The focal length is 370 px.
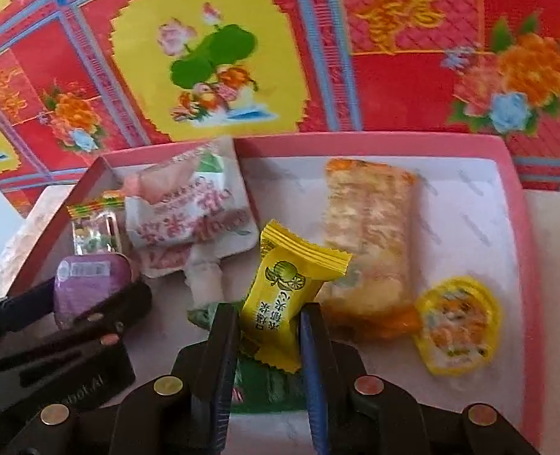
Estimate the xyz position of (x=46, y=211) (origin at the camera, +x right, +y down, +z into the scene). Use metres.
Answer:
(-0.211, -0.013, 0.291)

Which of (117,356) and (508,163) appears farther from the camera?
(508,163)

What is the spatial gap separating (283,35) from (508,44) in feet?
0.353

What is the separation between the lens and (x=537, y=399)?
3.74 inches

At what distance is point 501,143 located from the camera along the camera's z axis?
0.537 ft

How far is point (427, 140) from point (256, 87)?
9.6 cm

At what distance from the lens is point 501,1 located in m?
0.117

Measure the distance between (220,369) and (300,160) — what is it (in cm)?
15.4

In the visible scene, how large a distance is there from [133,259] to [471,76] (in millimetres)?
202

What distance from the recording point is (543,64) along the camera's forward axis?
0.431ft

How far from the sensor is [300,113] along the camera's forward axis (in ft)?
0.653

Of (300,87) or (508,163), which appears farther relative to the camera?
(300,87)

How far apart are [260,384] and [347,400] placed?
4.7 cm

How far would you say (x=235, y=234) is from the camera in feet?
0.642

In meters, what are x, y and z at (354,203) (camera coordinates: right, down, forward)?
(0.036, -0.011, 0.178)

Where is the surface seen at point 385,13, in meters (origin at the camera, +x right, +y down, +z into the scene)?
(0.047, -0.094, 0.141)

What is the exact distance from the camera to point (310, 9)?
0.149 meters

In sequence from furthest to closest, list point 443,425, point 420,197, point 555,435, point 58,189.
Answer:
point 58,189, point 420,197, point 555,435, point 443,425

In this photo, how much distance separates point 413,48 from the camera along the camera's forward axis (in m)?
0.150

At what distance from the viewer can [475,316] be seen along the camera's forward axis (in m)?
0.129

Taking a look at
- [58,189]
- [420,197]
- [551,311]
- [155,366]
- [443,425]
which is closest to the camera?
[443,425]

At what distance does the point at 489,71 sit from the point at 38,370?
22.3 cm

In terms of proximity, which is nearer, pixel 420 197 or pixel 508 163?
pixel 508 163
